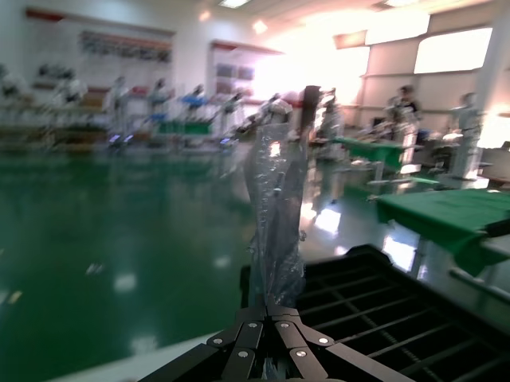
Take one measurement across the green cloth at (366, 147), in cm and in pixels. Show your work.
True size ≈ 122.2 cm
Edge pixels: (335, 138), (399, 157)
Size in pixels = √((399 - 335)² + (157 - 138)²) = 67 px
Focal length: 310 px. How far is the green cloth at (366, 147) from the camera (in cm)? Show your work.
Distance from the camera = focal length × true size / size in pixels = 310 × 122.2 / 67 = 565.4 cm
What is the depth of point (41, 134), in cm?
550.2
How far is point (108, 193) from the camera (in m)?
3.750
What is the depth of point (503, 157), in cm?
493.0
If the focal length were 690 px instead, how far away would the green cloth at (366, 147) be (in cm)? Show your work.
Distance from the camera = focal length × true size / size in pixels = 690 × 122.2 / 67 = 1258.5 cm
